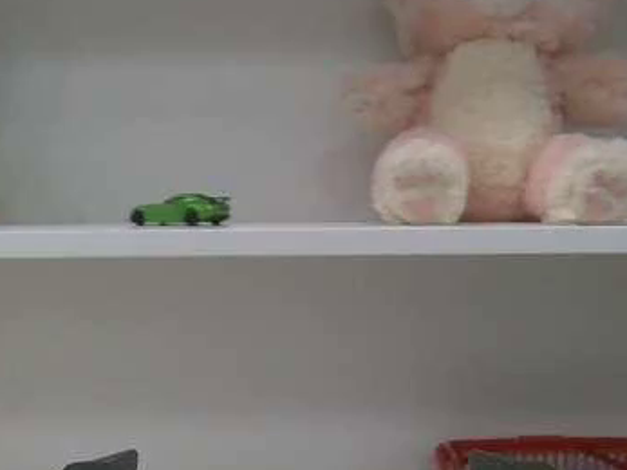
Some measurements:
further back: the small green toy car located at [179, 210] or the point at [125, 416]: The point at [125, 416].
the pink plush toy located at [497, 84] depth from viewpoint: 60 centimeters.
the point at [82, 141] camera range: 70 centimeters.
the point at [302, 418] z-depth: 73 centimeters.
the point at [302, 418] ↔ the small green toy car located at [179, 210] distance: 30 centimeters.
